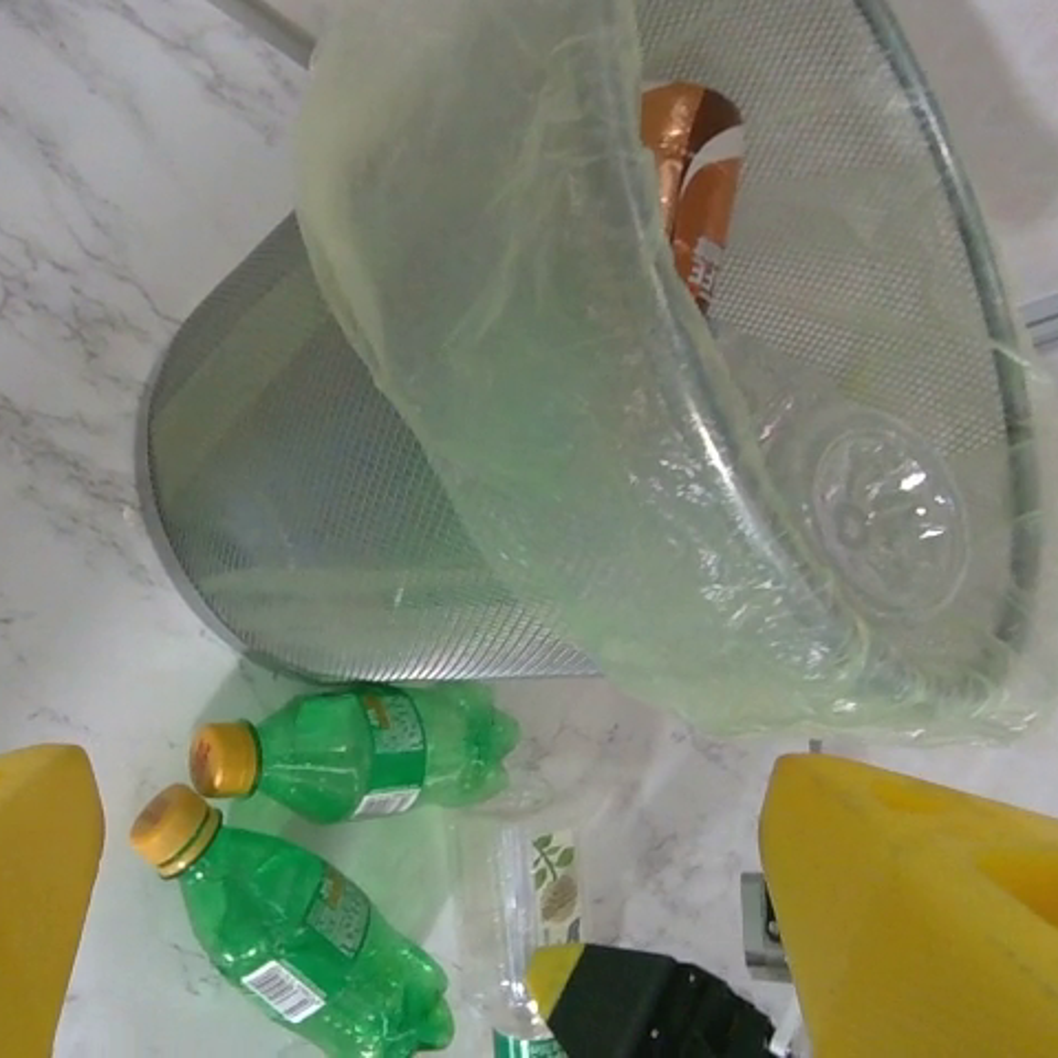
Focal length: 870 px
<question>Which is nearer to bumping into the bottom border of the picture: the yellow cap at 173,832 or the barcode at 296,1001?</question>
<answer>The barcode.</answer>
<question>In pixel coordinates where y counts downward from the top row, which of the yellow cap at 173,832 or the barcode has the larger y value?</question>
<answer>The barcode.</answer>
